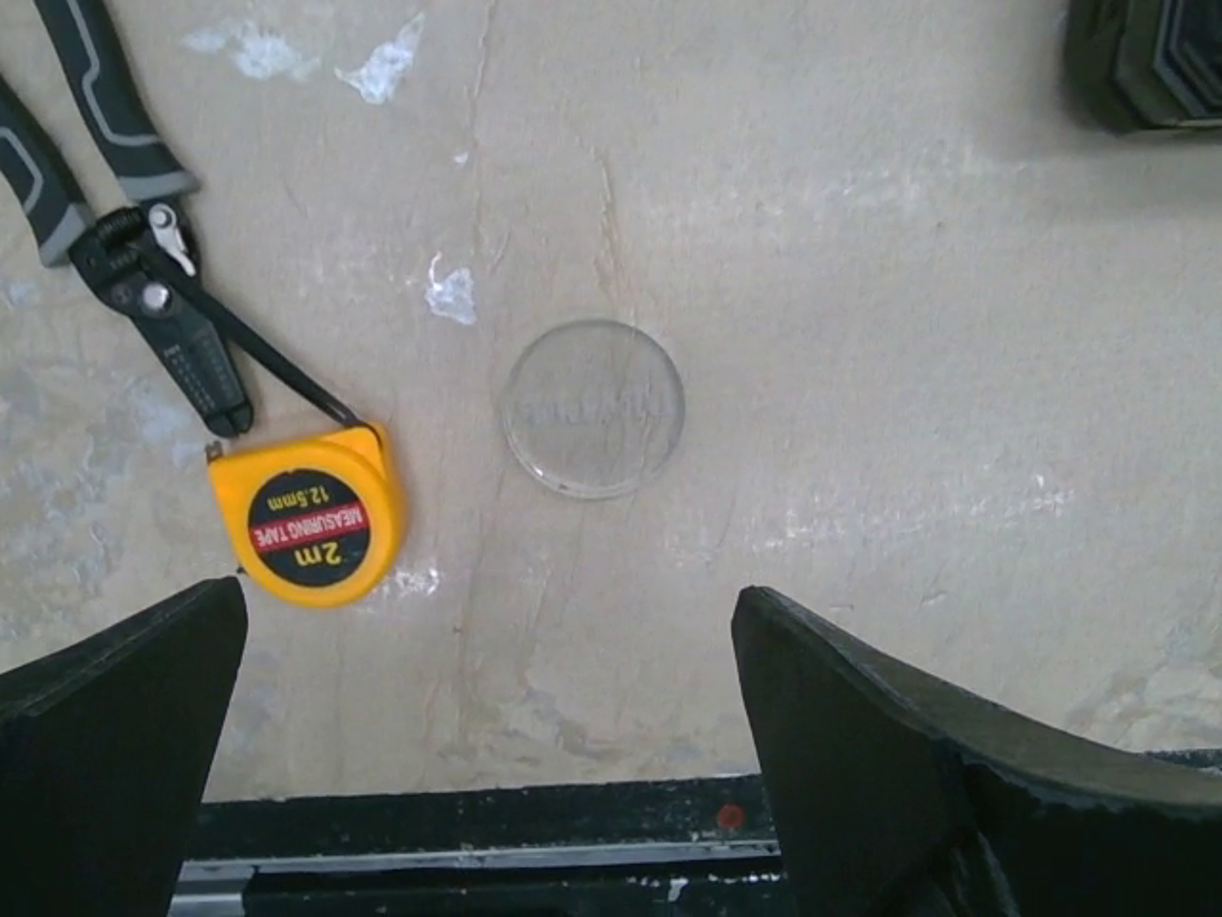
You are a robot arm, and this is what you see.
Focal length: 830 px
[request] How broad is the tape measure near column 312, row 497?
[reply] roughly 5.8 centimeters
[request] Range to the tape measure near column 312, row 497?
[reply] roughly 26.0 centimeters
